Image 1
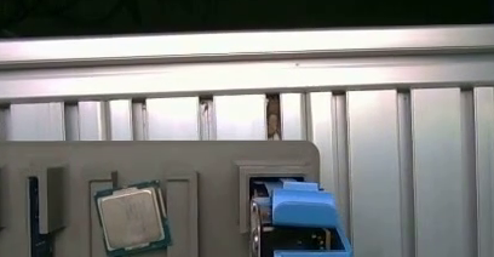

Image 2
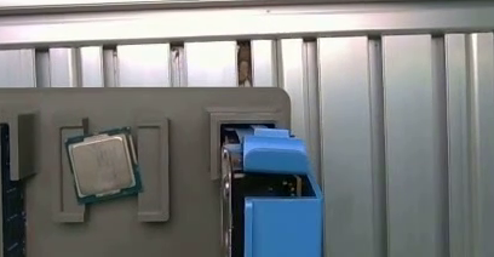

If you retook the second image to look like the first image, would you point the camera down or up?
up
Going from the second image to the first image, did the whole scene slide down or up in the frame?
down
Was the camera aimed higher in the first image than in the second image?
yes
